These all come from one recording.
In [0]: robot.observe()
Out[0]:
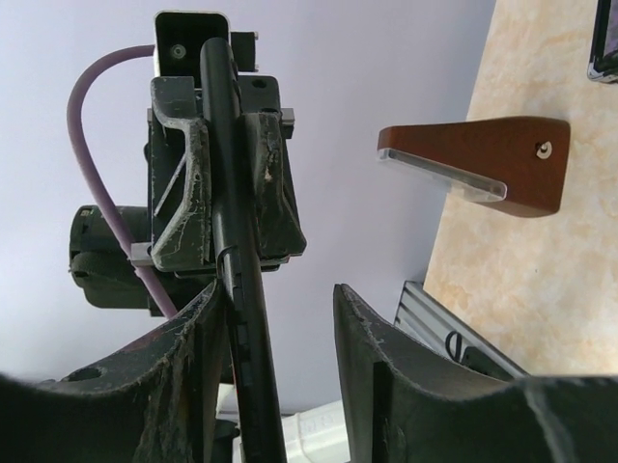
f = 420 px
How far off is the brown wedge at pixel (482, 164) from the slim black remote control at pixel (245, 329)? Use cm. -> 40.3 centimetres.
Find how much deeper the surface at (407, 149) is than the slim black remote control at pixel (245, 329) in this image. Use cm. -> 32.3 centimetres.
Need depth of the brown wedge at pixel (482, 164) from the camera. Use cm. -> 45.0 centimetres.
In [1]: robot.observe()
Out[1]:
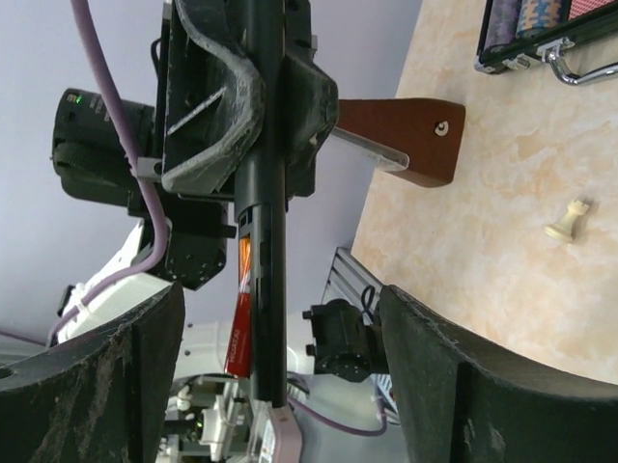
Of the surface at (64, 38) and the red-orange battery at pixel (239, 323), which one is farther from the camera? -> The surface at (64, 38).
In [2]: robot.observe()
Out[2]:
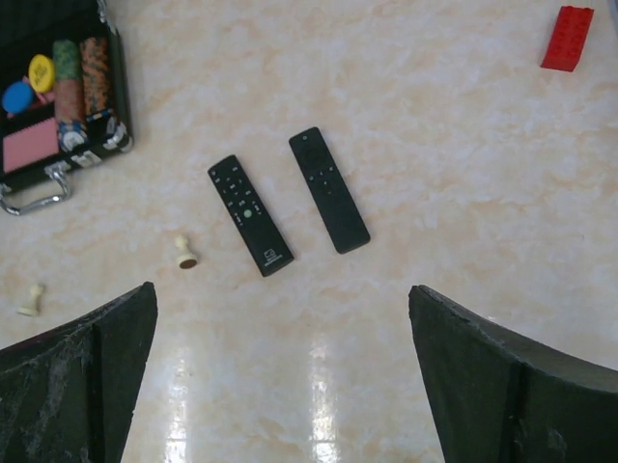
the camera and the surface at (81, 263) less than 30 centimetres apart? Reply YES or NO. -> NO.
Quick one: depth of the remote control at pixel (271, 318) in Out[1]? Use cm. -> 12.7 centimetres.
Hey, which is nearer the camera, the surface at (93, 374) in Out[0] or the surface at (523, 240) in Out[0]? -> The surface at (93, 374) in Out[0].
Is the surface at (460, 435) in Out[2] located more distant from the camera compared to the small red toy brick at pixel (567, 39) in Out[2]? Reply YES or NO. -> NO.
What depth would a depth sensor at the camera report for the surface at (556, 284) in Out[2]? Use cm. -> 39.5 centimetres.
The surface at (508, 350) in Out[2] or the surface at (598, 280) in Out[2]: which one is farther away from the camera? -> The surface at (598, 280) in Out[2].
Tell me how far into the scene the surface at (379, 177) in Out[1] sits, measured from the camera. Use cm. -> 73.5 centimetres.
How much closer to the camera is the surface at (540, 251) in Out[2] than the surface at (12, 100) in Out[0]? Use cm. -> 15.2 centimetres.
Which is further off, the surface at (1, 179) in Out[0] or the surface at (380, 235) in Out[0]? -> The surface at (380, 235) in Out[0].
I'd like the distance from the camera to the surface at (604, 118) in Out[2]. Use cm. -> 42.8 centimetres.
